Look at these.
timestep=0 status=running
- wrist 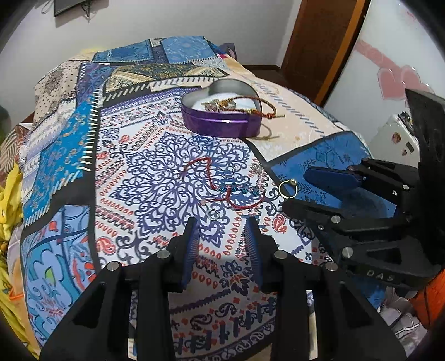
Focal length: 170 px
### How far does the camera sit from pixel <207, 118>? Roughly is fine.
~18 cm

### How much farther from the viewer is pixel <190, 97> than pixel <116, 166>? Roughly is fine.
~5 cm

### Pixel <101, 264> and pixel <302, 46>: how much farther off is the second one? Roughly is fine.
~125 cm

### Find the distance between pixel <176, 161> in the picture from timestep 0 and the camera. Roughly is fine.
~17 cm

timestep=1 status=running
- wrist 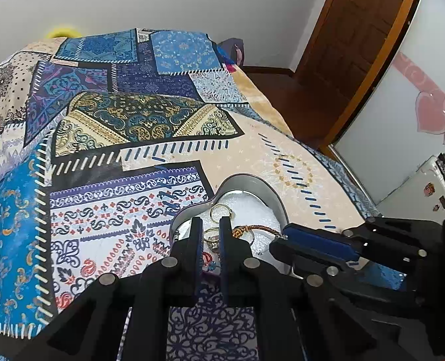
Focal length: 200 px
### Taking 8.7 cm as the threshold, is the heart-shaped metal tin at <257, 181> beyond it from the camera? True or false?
true

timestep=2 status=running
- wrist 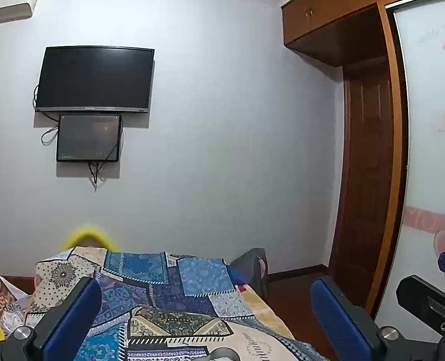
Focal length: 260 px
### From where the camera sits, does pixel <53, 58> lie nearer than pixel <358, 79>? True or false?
true

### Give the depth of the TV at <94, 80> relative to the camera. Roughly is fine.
~132 cm

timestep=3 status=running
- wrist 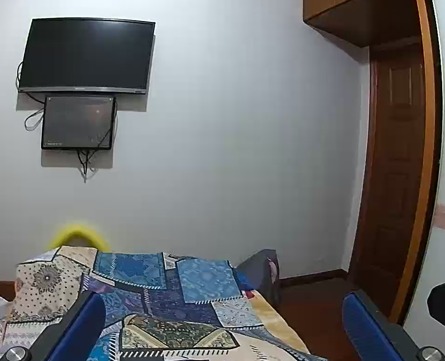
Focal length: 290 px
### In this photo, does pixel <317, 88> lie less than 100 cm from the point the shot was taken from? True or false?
false

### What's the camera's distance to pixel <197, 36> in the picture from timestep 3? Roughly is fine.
~160 cm

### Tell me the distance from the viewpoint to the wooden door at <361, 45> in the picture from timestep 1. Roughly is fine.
~110 cm

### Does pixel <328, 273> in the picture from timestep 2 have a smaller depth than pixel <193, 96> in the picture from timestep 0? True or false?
false

